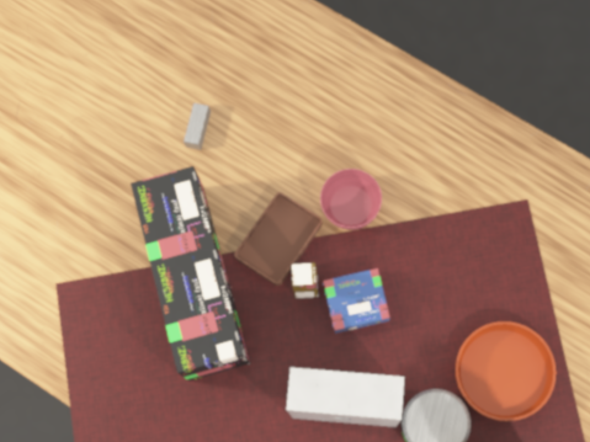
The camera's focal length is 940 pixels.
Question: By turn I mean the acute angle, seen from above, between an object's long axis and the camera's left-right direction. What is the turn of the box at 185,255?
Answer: 75 deg

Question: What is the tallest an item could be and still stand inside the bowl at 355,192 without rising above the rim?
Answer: 3.3 cm

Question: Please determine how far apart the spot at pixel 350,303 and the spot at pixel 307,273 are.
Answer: 8.2 cm

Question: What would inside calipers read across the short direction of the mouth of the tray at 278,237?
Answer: 6.8 cm

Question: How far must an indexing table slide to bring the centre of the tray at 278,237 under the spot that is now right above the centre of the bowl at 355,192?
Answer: 10.7 cm

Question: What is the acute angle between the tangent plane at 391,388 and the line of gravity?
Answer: 90 deg

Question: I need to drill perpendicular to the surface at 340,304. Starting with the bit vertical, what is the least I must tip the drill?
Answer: 0 deg

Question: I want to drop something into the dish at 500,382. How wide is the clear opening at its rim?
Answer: 12.0 cm

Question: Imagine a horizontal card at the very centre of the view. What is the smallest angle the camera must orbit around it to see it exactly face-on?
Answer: 17 deg

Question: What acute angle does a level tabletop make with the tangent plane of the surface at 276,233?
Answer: 0 deg

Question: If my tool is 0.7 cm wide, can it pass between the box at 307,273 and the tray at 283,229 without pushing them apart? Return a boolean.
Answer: true

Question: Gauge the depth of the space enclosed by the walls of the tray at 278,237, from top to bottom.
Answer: 1.1 cm

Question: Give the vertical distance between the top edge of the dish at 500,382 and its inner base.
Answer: 1.9 cm

